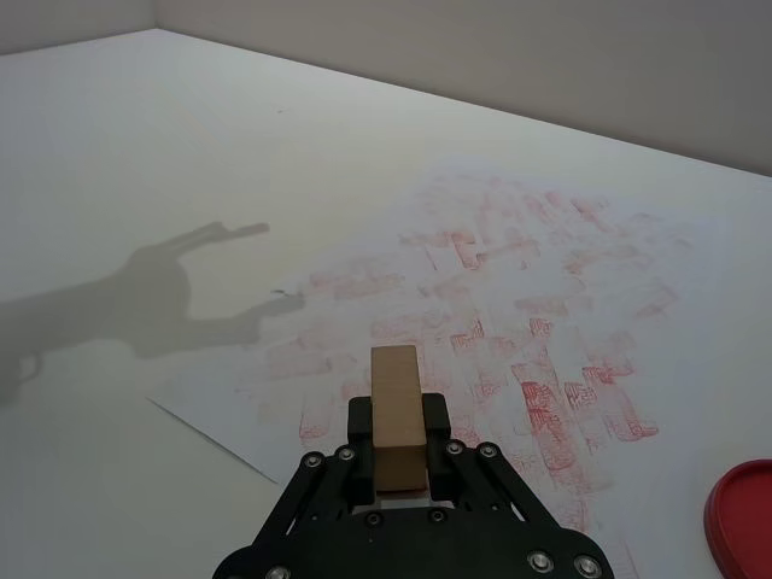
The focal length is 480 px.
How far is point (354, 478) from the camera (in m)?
0.142
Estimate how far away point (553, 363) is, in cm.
22.6
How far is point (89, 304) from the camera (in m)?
0.252
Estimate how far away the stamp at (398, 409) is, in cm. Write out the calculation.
Real span ≈ 5.2 cm
Edge pixels: (396, 346), (401, 491)
Span in the image = sqrt((401 - 396)^2 + (491 - 346)^2) = 145 px
Distance from the camera = focal length * real span / span in the image = 480 * 5.2 / 145 = 17.2 cm
